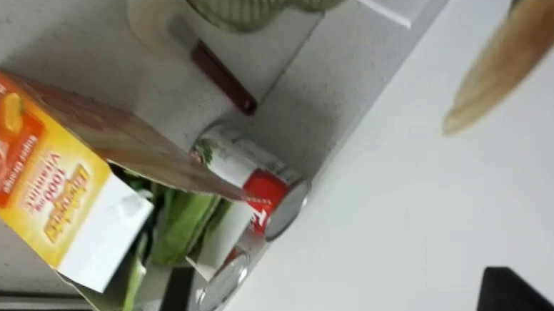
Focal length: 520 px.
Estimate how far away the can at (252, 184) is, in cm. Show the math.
True span ≈ 12.4 cm
Opposite edges: (195, 142), (295, 216)
Apparent span = √((295 − 195)² + (216 − 142)²) = 124 px
Depth = focal length × true span ÷ apparent span = 520 × 12.4 ÷ 124 = 52.0 cm
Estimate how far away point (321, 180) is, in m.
0.58
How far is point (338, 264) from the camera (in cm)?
56.9
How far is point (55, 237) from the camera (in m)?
0.28
